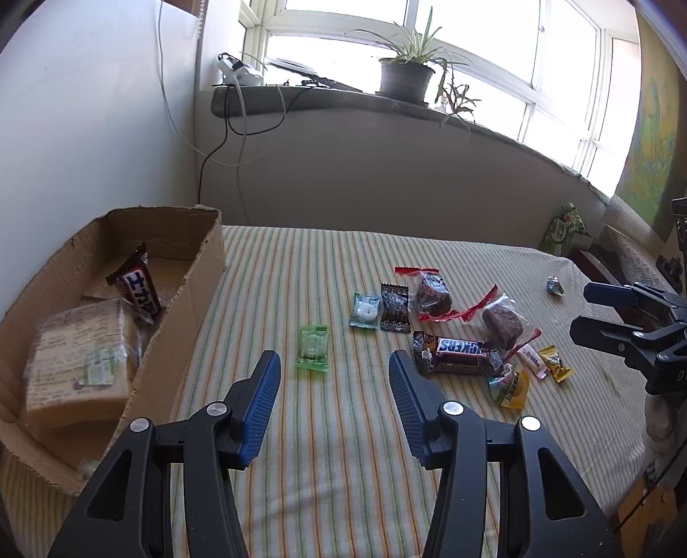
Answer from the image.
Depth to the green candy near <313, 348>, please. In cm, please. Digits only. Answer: 20.4
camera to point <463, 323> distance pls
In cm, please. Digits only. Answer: 25.8
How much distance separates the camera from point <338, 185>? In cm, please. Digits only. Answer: 63.8
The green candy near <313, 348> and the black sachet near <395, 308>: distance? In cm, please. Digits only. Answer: 8.7
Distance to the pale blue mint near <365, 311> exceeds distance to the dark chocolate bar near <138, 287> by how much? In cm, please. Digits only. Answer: 8.5
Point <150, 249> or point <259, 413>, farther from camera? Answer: point <150, 249>
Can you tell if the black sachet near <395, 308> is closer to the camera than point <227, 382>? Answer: no
